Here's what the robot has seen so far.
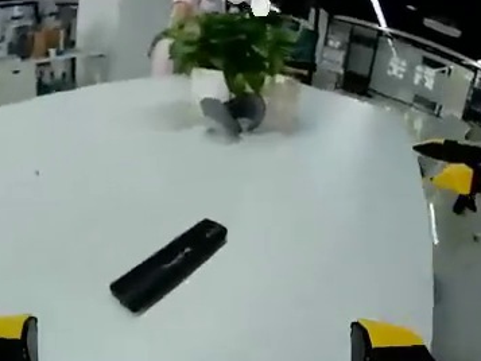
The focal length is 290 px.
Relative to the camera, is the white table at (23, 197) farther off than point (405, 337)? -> yes
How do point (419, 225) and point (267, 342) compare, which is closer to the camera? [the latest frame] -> point (267, 342)
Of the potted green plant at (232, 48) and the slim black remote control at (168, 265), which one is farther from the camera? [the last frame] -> the potted green plant
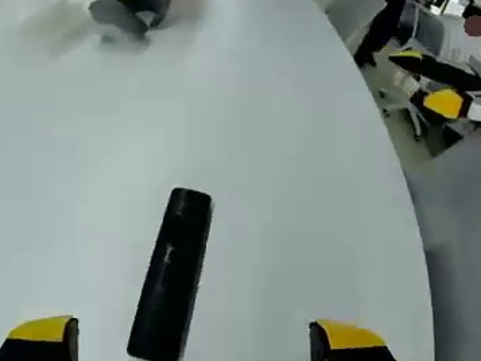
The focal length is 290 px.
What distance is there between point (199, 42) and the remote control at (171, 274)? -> around 41.2 centimeters
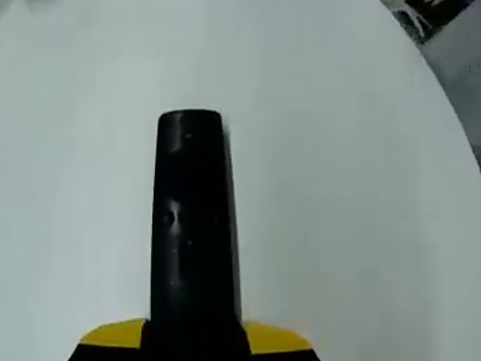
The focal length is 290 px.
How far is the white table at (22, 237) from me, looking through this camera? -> around 13.0 centimeters
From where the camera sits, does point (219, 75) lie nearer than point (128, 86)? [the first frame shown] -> yes
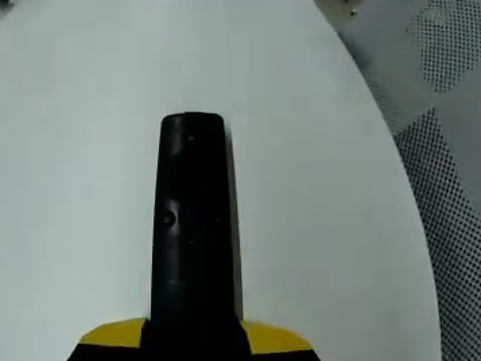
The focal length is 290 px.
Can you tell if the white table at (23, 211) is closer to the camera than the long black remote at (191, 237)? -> no
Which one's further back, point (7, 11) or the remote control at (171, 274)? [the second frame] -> point (7, 11)
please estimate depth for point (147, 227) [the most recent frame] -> around 14.4 centimeters
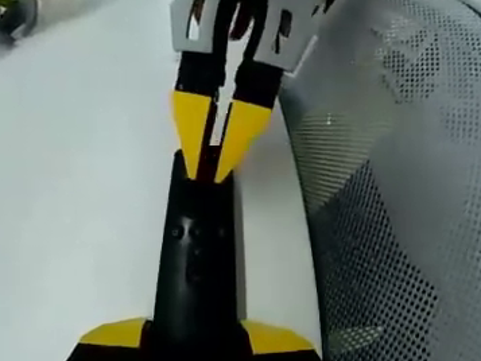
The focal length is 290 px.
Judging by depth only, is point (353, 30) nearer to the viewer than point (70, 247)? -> no
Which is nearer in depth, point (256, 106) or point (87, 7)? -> point (256, 106)
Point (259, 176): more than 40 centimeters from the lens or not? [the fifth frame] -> no
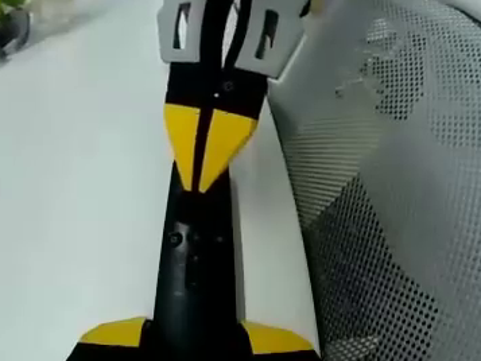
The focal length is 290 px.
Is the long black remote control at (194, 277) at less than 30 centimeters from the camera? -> yes
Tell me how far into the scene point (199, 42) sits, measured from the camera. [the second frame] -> around 46.6 centimeters
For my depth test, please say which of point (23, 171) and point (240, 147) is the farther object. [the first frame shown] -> point (240, 147)
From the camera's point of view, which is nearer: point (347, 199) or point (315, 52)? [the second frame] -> point (347, 199)
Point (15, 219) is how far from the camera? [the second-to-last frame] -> around 14.6 centimeters
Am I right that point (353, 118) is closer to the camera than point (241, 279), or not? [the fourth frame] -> no
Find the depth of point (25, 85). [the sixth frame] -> around 28.4 centimeters
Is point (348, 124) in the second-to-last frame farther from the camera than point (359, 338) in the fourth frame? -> yes
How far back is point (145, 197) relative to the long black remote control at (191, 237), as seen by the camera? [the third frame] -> around 3.4 centimeters
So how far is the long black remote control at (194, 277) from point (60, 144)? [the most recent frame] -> around 17.2 centimeters
